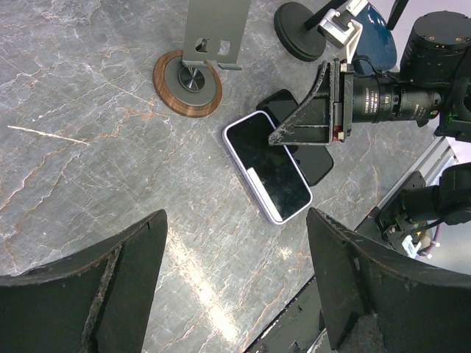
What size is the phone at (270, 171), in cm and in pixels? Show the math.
Actual size ~ 15.2 cm
Edge pixels: (241, 119), (295, 214)
Apparent size = sqrt((295 - 241)**2 + (214 - 119)**2) = 109 px
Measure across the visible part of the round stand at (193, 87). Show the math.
Actual size ~ 9.1 cm
Edge pixels: (154, 69), (220, 100)
Apparent size = sqrt((220 - 154)**2 + (100 - 69)**2) = 73 px
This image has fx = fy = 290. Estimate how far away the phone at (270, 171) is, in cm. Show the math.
Depth = focal length * actual size / apparent size = 290 * 15.2 / 109 = 40.4 cm
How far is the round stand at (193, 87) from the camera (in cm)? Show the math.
Depth = focal length * actual size / apparent size = 290 * 9.1 / 73 = 36.2 cm
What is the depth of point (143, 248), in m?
0.11
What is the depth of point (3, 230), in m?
0.25
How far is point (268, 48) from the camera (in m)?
0.47
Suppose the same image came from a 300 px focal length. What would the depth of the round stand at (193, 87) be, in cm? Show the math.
Depth = focal length * actual size / apparent size = 300 * 9.1 / 73 = 37.4 cm
